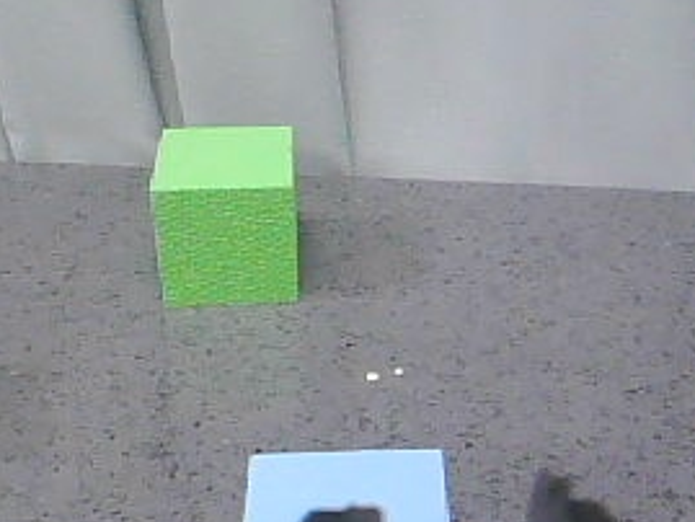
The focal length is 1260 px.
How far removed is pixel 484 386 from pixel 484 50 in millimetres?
205

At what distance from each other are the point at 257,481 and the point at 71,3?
34.7cm

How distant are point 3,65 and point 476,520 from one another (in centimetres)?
36.9

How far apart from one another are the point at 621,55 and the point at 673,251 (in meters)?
0.105

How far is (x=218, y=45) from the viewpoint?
64.9 cm

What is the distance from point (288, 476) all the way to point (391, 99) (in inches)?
12.89

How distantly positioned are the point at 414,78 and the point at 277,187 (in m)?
0.148

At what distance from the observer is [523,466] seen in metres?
0.480

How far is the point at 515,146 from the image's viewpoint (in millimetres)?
672

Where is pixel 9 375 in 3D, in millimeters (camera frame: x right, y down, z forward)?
(-140, 48, 540)

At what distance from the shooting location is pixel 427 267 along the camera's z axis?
60.6 centimetres

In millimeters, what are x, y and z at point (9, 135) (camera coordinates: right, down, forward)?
(-181, -67, 701)

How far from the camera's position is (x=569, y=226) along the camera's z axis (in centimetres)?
63.6

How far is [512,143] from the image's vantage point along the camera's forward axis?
2.201 feet

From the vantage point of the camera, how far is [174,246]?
56.3 cm

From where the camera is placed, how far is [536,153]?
2.201ft

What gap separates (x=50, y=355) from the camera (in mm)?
552

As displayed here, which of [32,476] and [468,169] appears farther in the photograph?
[468,169]

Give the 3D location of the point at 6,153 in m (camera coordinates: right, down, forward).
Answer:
(-0.185, -0.058, 0.711)
